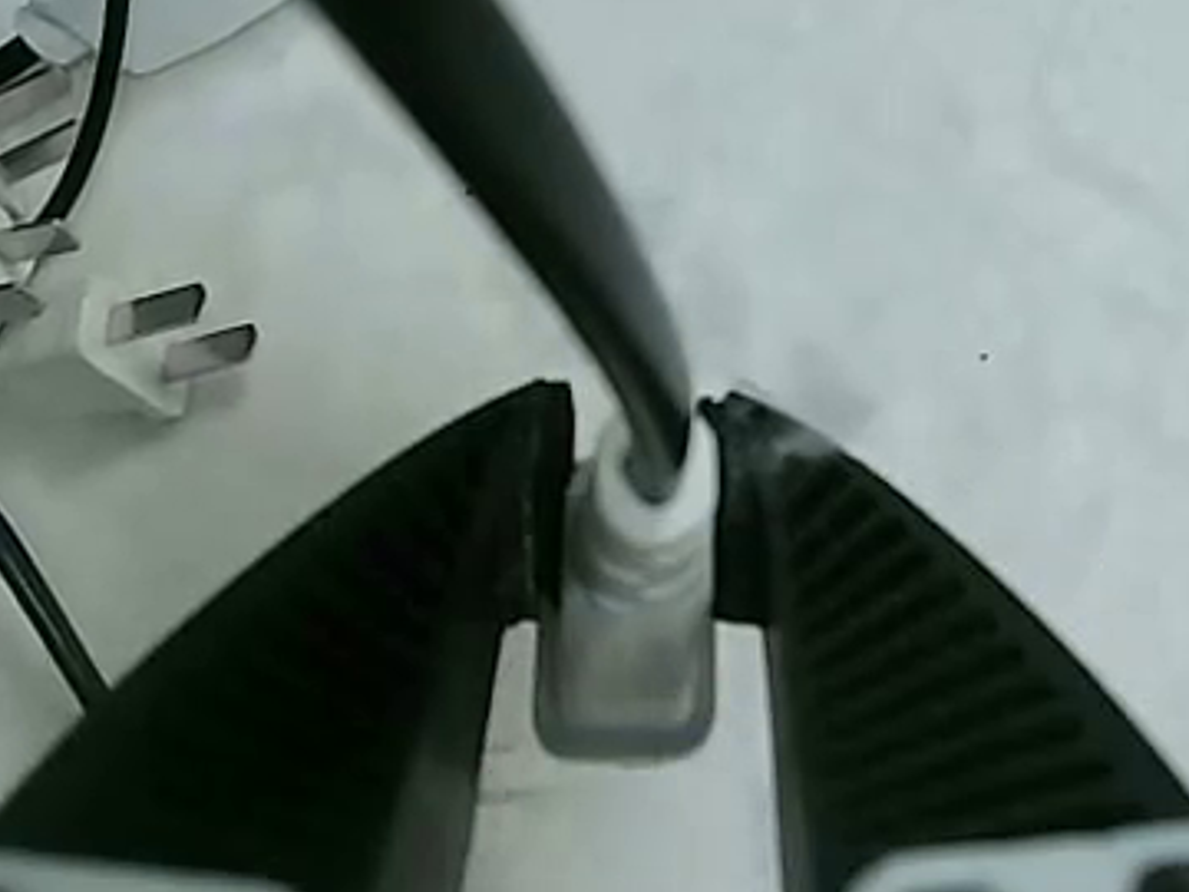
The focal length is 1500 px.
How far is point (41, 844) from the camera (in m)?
0.080
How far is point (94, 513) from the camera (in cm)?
22.0
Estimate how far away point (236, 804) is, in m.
0.085
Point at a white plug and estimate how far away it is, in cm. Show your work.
Pixel: (619, 609)
Edges: (564, 586), (713, 589)
Span in the image = √((713 − 564)² + (589 − 586)²) = 149 px
Real span ≈ 1.2 cm
Distance from the camera = focal length × real span ÷ span in the image = 1500 × 1.2 ÷ 149 = 12.1 cm
